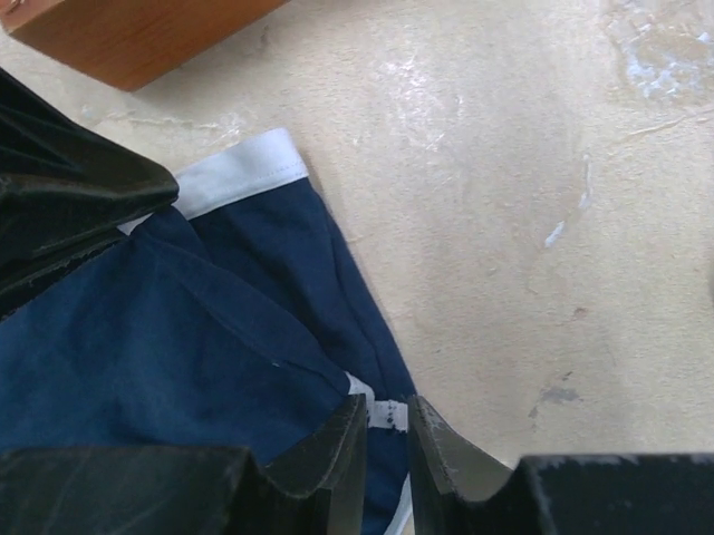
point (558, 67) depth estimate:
15.1 centimetres
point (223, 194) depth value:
17.0 centimetres
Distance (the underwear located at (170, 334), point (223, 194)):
5.3 centimetres
